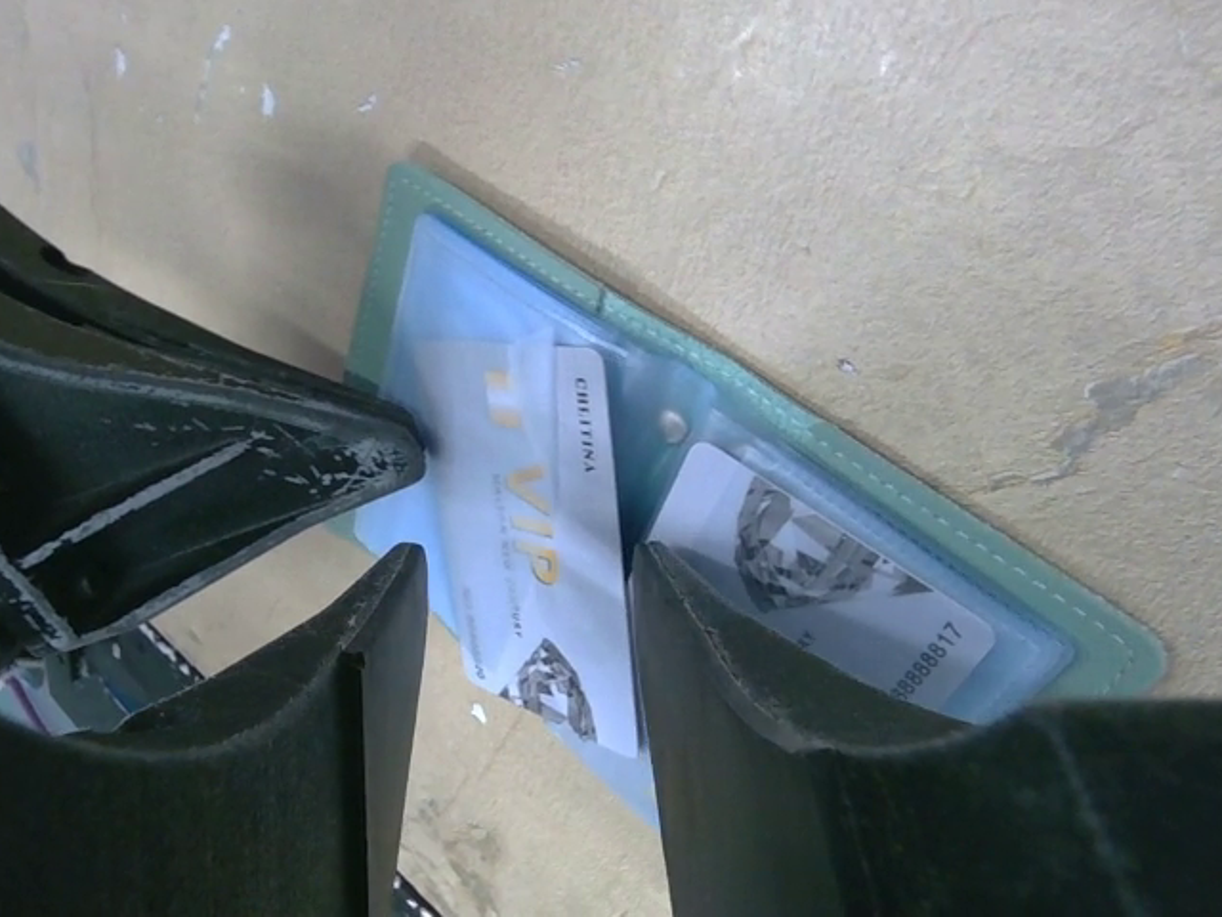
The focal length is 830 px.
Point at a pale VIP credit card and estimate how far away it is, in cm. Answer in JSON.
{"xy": [518, 415], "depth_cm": 16.9}
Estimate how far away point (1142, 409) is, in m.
0.108
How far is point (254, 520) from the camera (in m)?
0.177
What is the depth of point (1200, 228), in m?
0.098
